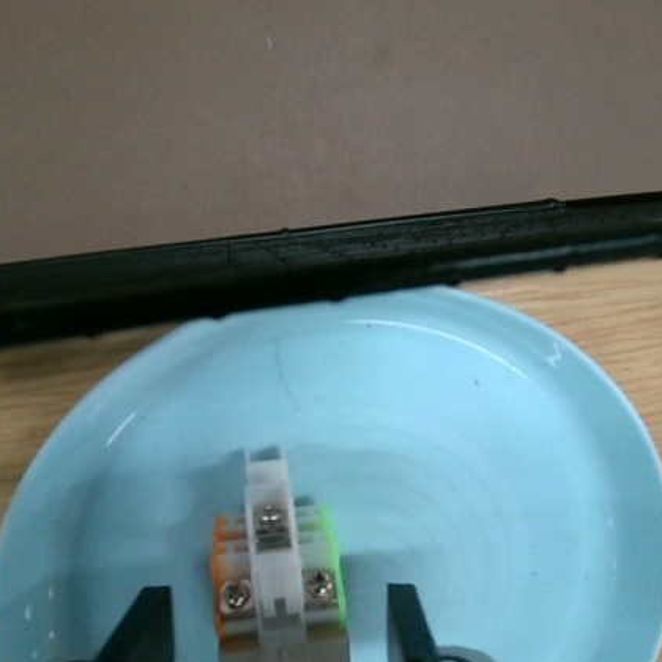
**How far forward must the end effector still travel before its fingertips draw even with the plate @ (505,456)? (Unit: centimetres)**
1.9 centimetres

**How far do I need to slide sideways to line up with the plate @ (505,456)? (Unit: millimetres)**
65 millimetres right

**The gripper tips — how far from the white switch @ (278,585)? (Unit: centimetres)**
3.1 centimetres

